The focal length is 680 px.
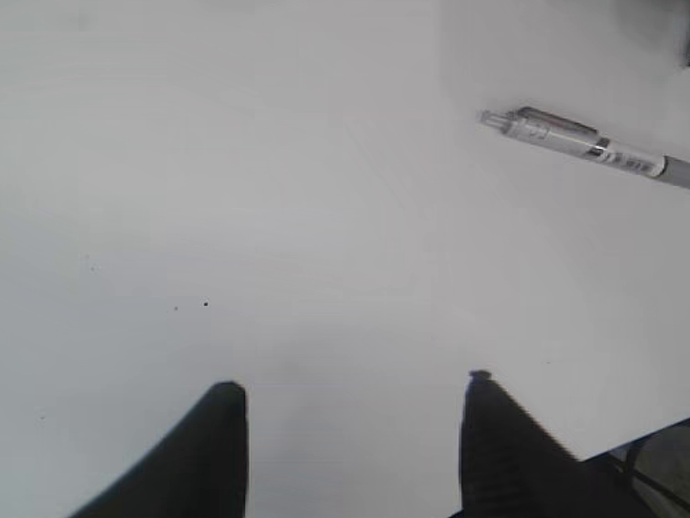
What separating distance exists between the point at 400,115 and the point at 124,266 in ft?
0.46

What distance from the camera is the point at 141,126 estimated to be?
0.29 metres

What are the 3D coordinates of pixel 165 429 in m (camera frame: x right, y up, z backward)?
(-0.077, -0.073, -0.293)

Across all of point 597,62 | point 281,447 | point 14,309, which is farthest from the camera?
point 597,62

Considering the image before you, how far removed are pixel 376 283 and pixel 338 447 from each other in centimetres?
7.7

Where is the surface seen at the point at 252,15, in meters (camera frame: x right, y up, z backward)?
(-0.041, 0.107, -0.299)

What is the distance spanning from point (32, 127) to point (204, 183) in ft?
0.24

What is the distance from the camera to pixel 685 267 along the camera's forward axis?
0.35 metres

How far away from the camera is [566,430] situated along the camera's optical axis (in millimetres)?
336

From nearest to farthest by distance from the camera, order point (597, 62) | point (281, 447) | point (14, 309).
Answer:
point (14, 309)
point (281, 447)
point (597, 62)

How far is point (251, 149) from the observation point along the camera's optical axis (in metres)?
0.30

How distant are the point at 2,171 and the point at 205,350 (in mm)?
111

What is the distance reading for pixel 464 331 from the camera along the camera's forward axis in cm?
32.3

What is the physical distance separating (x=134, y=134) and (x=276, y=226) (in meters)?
0.07

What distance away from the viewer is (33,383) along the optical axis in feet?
0.92

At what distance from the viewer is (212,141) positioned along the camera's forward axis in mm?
296

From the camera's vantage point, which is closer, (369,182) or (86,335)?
(86,335)

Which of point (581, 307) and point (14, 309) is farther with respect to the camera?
point (581, 307)

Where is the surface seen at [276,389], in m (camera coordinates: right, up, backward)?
(-0.031, -0.058, -0.304)

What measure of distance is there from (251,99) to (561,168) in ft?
0.50

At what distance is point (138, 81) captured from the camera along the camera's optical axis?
0.29 metres

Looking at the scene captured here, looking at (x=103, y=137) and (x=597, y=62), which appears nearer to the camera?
(x=103, y=137)

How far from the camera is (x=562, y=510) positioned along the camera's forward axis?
7.8 centimetres
